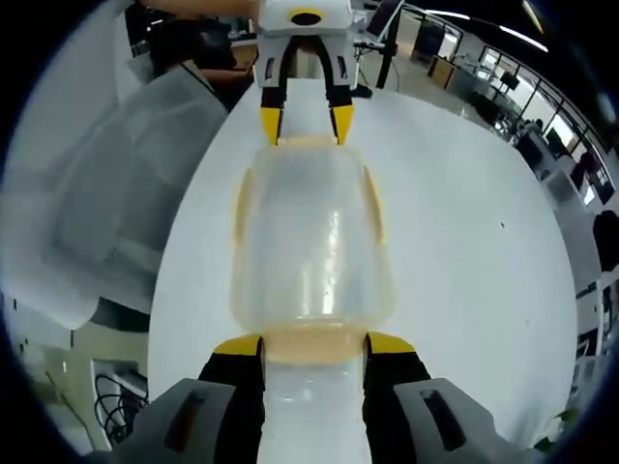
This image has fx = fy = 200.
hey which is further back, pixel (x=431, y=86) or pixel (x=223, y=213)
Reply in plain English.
Looks like pixel (x=431, y=86).
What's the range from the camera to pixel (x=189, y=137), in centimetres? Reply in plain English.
Estimated at 29.7 centimeters.
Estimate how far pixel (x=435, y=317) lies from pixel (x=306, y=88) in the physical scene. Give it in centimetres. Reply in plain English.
Roughly 59.5 centimeters.
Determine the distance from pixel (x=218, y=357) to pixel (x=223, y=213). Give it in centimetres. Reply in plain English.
Around 21.3 centimeters.
